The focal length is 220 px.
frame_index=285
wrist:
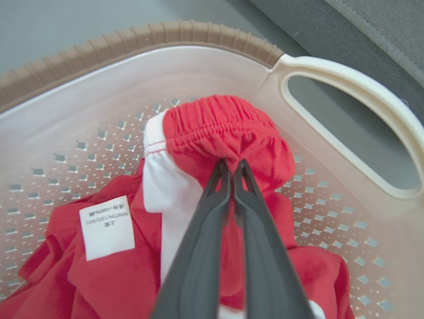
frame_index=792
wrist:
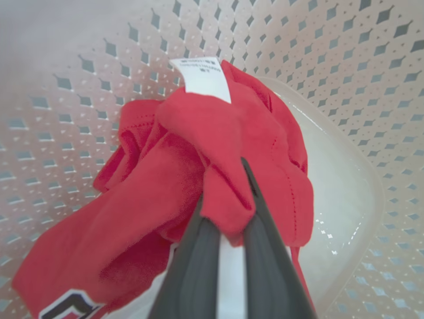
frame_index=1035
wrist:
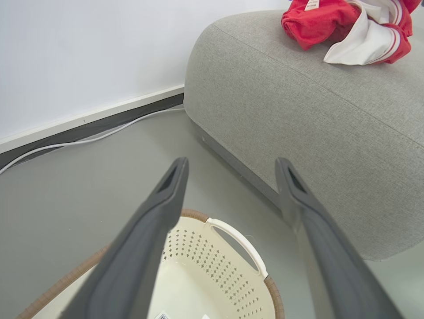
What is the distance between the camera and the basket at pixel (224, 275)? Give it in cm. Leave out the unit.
34.1
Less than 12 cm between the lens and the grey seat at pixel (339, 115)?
Nope
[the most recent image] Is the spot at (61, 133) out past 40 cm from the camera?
Yep
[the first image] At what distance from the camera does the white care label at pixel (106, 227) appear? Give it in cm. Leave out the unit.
12.4
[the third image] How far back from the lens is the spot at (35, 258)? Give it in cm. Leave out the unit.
35.8
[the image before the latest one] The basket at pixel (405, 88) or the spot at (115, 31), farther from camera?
basket at pixel (405, 88)
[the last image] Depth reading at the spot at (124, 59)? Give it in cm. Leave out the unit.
49.4
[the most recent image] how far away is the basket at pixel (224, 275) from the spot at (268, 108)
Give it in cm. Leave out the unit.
27.5
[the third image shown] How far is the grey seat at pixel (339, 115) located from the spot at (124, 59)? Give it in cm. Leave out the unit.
46.1
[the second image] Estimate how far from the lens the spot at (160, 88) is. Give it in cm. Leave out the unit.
14.1
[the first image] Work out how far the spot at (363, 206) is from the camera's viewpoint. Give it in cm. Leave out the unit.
14.3
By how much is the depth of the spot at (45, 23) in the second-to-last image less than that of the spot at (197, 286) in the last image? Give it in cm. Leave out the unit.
29.8
